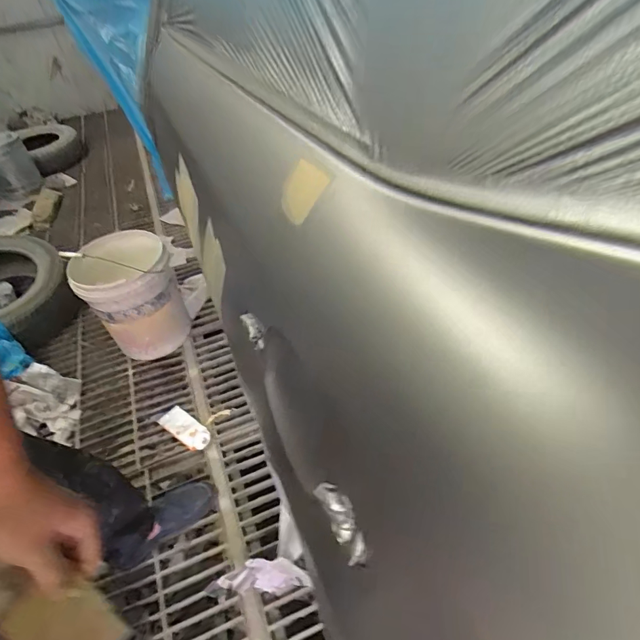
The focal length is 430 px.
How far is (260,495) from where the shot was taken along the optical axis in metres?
1.156

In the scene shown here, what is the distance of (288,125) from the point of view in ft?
1.087

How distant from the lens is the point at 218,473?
121.0cm

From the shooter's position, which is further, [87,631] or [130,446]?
[130,446]

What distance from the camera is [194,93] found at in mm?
560

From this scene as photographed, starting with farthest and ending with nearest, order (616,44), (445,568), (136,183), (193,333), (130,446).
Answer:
1. (136,183)
2. (193,333)
3. (130,446)
4. (445,568)
5. (616,44)

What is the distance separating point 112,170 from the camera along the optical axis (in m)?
2.428

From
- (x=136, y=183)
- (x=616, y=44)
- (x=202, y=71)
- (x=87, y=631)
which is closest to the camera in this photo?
(x=616, y=44)

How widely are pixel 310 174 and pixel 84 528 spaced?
1.308ft

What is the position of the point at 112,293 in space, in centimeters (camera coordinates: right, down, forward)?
(-59.2, -7.6, 123.3)

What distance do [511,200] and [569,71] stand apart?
4.2cm

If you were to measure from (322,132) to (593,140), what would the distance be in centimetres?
18.5

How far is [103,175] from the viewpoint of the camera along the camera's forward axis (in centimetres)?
245.3

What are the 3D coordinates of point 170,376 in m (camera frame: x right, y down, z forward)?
(-0.511, 0.191, 1.474)

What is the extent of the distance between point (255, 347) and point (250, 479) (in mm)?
914

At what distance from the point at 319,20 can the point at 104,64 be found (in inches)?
48.21

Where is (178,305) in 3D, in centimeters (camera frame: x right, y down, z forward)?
(-50.1, -5.2, 152.6)

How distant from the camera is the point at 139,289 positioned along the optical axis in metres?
1.264

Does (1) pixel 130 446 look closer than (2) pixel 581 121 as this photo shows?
No

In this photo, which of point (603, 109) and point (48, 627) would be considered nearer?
point (603, 109)

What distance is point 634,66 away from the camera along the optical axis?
12.3 cm

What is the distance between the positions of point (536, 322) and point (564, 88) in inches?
3.12

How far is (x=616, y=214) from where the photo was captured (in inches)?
5.11
